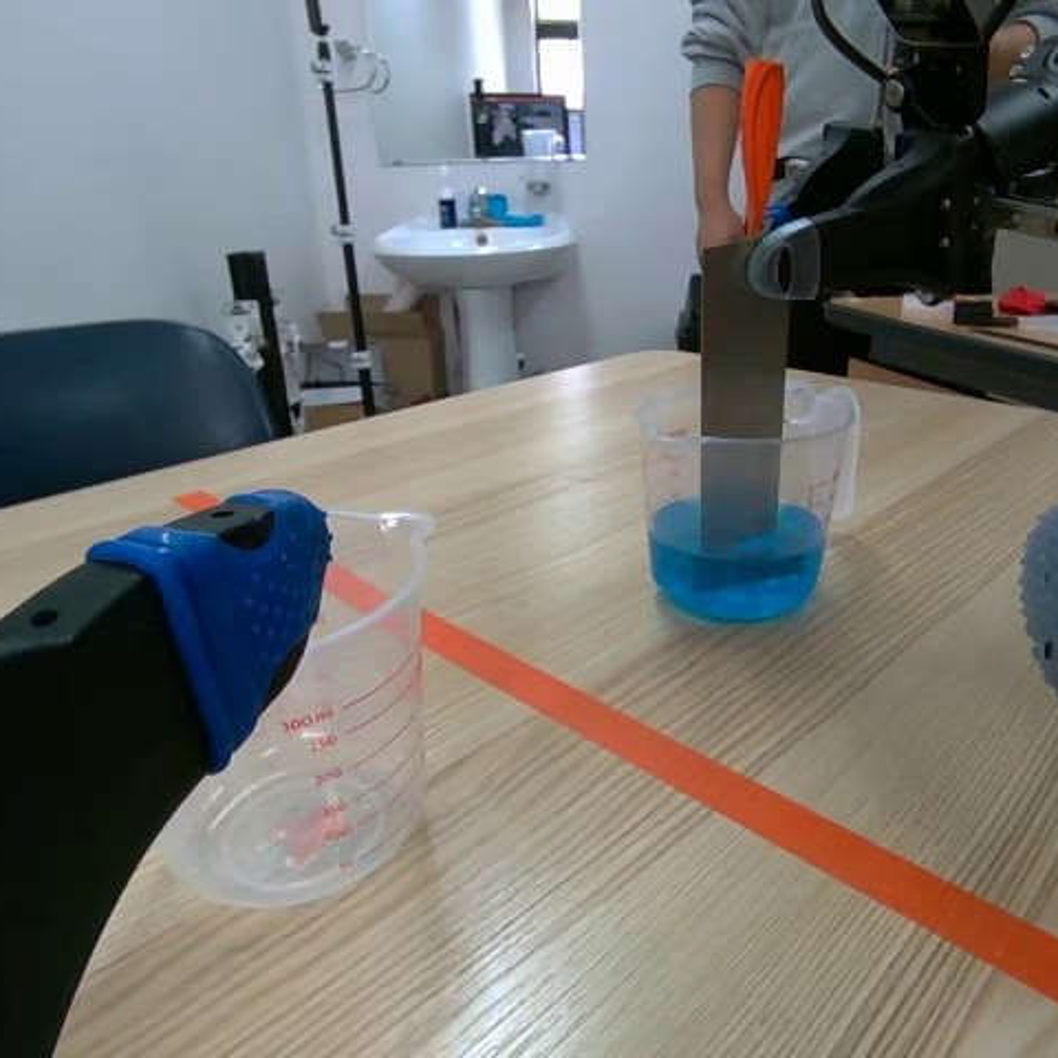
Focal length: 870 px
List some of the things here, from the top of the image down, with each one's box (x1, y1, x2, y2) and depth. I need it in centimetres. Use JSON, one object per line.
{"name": "black metal stand", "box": [306, 0, 377, 417], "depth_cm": 170.8}
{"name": "wall mirror", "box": [366, 0, 586, 165], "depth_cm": 299.2}
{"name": "white pedestal sink", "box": [375, 214, 575, 390], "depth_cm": 232.9}
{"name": "black metal stand", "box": [227, 251, 293, 436], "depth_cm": 181.4}
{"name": "red plastic block", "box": [998, 287, 1049, 315], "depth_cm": 99.9}
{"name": "cardboard box", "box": [317, 293, 447, 408], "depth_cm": 250.6}
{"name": "clear plastic measuring cup", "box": [637, 381, 860, 622], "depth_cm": 34.8}
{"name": "cardboard box", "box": [304, 403, 364, 432], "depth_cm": 229.6}
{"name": "blue liquid", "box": [650, 498, 827, 622], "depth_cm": 36.1}
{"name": "clear plastic measuring cup", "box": [156, 511, 434, 906], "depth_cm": 21.6}

